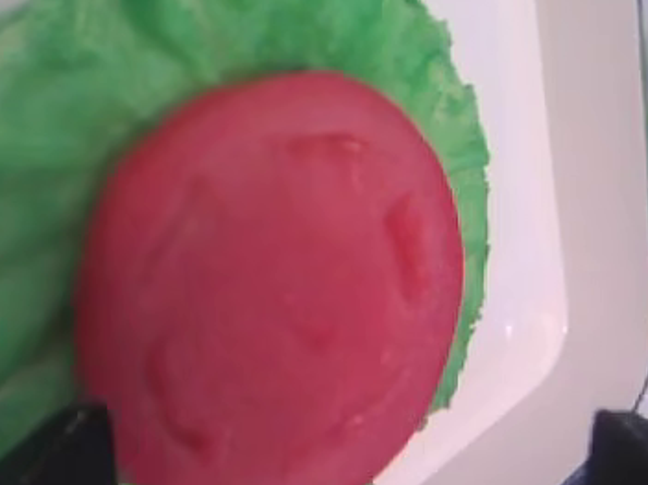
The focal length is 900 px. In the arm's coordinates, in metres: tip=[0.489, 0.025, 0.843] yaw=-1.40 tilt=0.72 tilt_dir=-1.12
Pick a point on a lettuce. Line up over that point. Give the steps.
Lettuce: at (28, 183)
Spot straight below the gripper: (237, 389)
Error right in the image ≈ -0.026 m
Error up in the image ≈ 0.034 m
Image right, in the arm's axes = (cos(yaw), sin(yaw)) = (cos(-1.40), sin(-1.40)) = (0.170, -0.985)
Image up, in the arm's axes = (-sin(yaw), cos(yaw)) = (0.985, 0.170)
Move = error right · image right + error up · image up = -0.026 · (0.170, -0.985) + 0.034 · (0.985, 0.170) = (0.029, 0.031) m
New position = tip + move = (0.489, 0.025) + (0.029, 0.031) = (0.518, 0.056) m
Length of the move = √(0.029² + 0.031²) = 0.042 m
Lined up before the move (within 0.02 m)? 0.042 ≥ 0.02, so no
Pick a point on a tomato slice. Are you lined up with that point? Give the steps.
Tomato slice: at (270, 294)
Spot straight below the gripper: (237, 389)
Error right in the image ≈ 0.007 m
Error up in the image ≈ 0.015 m
Image right, in the arm's axes = (cos(yaw), sin(yaw)) = (cos(-1.40), sin(-1.40)) = (0.170, -0.985)
Image up, in the arm's axes = (-sin(yaw), cos(yaw)) = (0.985, 0.170)
Move = error right · image right + error up · image up = 0.007 · (0.170, -0.985) + 0.015 · (0.985, 0.170) = (0.016, -0.004) m
New position = tip + move = (0.489, 0.025) + (0.016, -0.004) = (0.505, 0.021) m
Length of the move = √(0.016² + (-0.004)²) = 0.016 m
Lined up (within 0.02 m)? 0.016 < 0.02, so yes
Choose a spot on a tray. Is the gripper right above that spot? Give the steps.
Tray: at (575, 203)
Spot straight below the gripper: (237, 389)
Error right in the image ≈ 0.147 m
Error up in the image ≈ 0.009 m
Image right, in the arm's axes = (cos(yaw), sin(yaw)) = (cos(-1.40), sin(-1.40)) = (0.170, -0.985)
Image up, in the arm's axes = (-sin(yaw), cos(yaw)) = (0.985, 0.170)
Move = error right · image right + error up · image up = 0.147 · (0.170, -0.985) + 0.009 · (0.985, 0.170) = (0.034, -0.143) m
New position = tip + move = (0.489, 0.025) + (0.034, -0.143) = (0.523, -0.118) m
Length of the move = √(0.034² + (-0.143)²) = 0.147 m
Lined up (within 0.02 m)? 0.147 ≥ 0.02, so no
